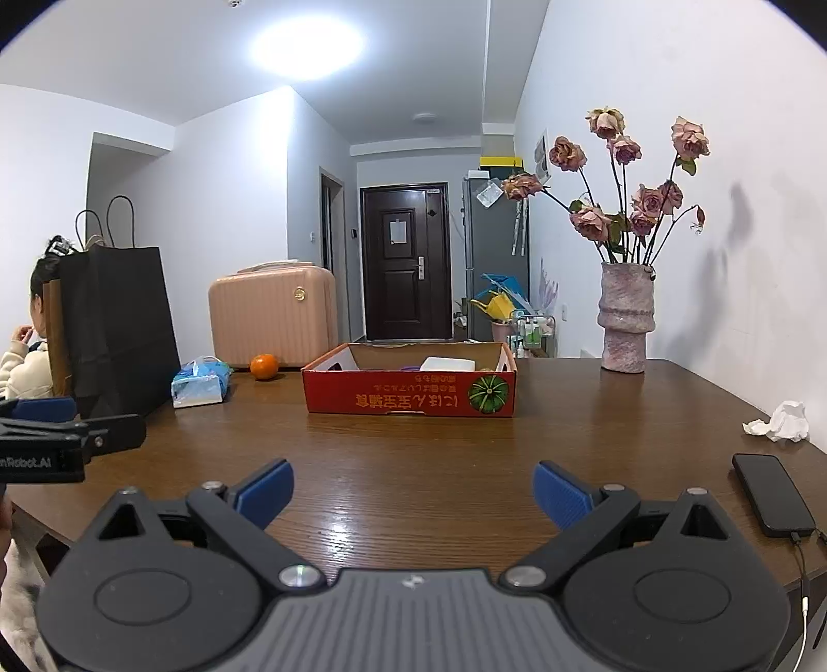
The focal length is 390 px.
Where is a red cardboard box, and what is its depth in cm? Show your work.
Position in the image: (363, 379)
Endpoints: (303, 379), (516, 379)
Size in the image = 516 - 303 = 213 px
True size ≈ 31.9 cm
Depth = focal length × true size / size in the image = 390 × 31.9 / 213 = 58.4 cm
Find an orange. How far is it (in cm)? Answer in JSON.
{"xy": [265, 365], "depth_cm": 78.0}
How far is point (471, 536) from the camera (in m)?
0.300
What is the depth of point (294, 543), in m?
0.293
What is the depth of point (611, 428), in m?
0.489
